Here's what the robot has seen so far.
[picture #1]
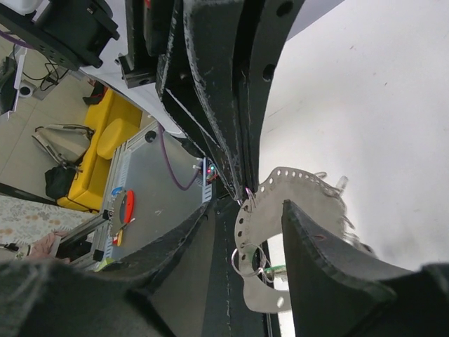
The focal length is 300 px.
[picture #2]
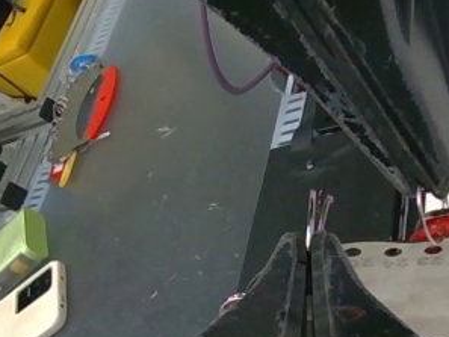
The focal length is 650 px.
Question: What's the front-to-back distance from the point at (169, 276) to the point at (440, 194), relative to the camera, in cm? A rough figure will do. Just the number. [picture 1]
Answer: 29

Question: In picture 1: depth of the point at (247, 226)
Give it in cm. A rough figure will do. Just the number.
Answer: 20

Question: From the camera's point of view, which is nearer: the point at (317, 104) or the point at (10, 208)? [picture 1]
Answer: point at (317, 104)

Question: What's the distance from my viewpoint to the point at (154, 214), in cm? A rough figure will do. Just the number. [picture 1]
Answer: 77

